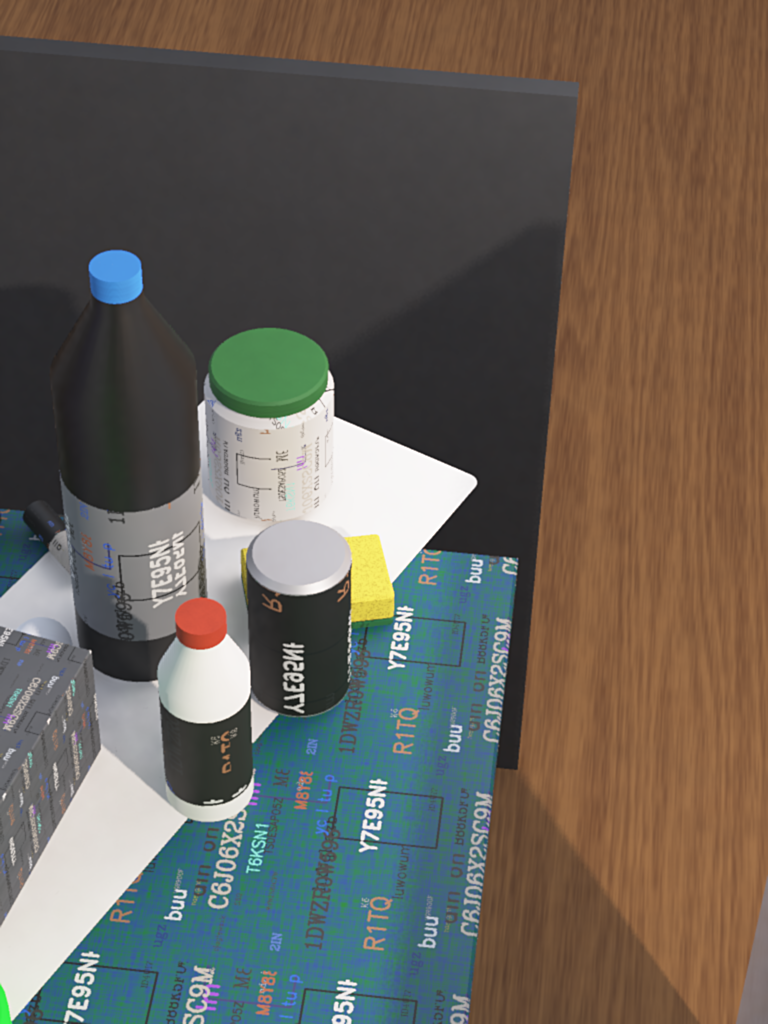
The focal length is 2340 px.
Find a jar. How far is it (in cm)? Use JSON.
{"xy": [269, 424], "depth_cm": 158.1}
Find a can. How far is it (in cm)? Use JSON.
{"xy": [299, 617], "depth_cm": 144.8}
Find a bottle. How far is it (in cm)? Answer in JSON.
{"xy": [128, 472], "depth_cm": 140.8}
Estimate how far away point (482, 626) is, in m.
1.58
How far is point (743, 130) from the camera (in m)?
3.13
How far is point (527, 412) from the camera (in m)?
1.99
